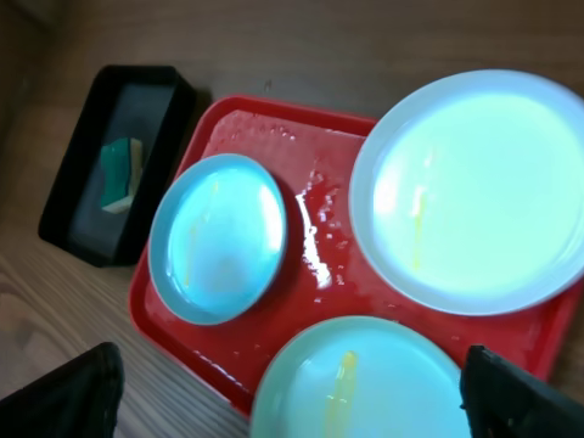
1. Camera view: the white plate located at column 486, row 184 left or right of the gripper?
Right.
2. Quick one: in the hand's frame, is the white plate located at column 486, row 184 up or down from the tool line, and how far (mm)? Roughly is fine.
Down 35 millimetres.
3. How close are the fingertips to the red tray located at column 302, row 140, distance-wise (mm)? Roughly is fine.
Roughly 345 millimetres.
